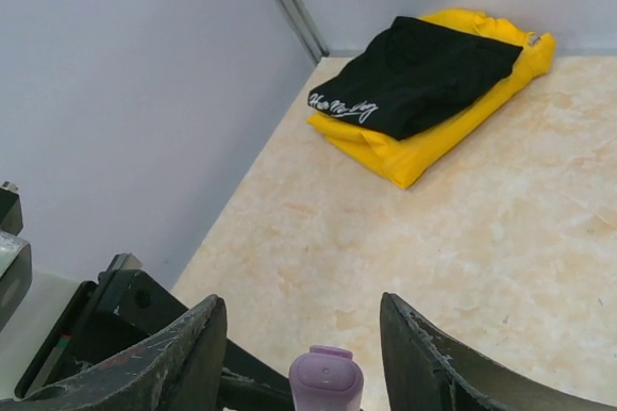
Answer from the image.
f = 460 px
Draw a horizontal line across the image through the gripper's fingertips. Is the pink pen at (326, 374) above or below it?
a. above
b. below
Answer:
b.
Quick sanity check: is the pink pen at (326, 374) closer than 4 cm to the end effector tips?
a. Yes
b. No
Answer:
a.
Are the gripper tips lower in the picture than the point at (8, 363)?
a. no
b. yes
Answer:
a.
